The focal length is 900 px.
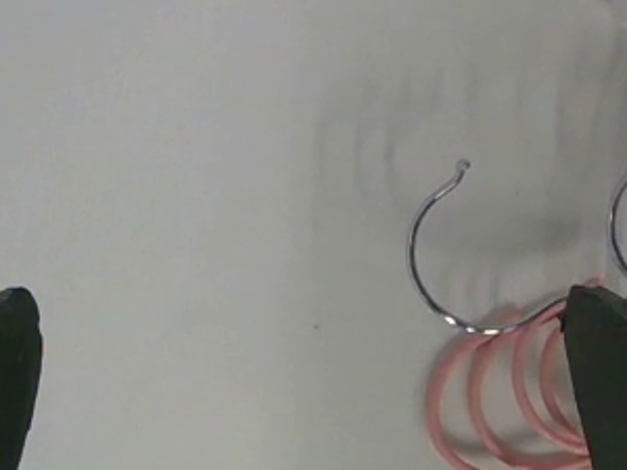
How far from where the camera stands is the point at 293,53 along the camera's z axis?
1.071 feet

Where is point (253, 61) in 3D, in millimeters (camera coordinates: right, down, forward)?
(-22, -63, 324)

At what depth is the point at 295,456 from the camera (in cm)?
31.4

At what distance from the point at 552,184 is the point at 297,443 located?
0.134 m

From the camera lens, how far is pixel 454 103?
0.334 metres

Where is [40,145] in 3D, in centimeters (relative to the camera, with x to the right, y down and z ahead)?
(-9.4, -3.1, 30.9)

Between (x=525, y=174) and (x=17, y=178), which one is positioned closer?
(x=17, y=178)

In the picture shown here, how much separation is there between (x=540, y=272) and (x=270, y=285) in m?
0.100

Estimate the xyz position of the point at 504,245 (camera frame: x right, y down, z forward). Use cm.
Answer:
(7.1, 0.4, 33.2)

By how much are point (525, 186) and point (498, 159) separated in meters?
0.014

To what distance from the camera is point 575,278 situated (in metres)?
0.335

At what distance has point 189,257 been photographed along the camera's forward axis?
314 mm

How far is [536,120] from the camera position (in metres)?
0.339

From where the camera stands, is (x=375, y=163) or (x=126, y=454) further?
(x=375, y=163)

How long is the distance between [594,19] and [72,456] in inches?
9.87

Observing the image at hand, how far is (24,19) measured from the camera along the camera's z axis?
1.025ft

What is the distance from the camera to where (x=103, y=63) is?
315 mm

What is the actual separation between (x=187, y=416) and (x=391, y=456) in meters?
0.073

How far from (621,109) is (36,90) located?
0.716 feet

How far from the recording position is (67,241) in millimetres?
308
